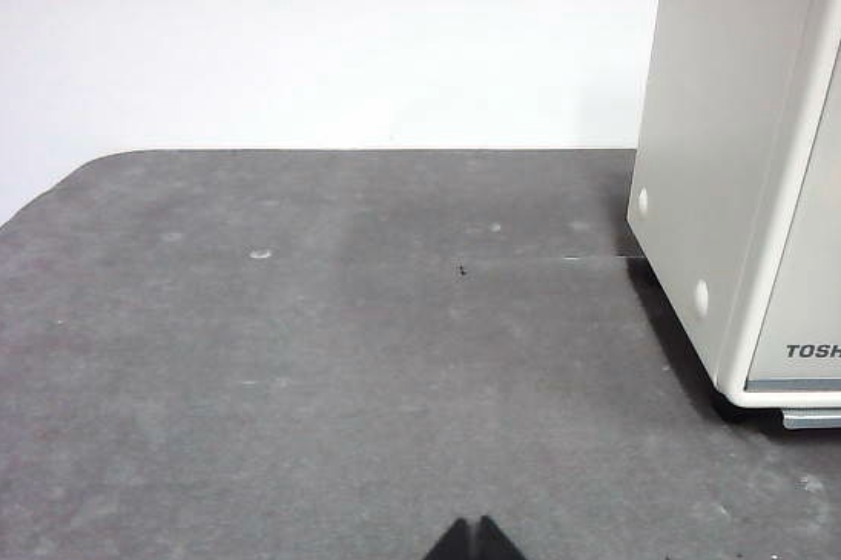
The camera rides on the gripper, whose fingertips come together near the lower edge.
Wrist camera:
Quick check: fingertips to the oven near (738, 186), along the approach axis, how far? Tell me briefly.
18.6 cm.
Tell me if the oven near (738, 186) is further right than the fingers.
yes
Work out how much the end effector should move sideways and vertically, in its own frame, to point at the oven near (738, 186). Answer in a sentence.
Go 10.5 cm right and 4.1 cm up.
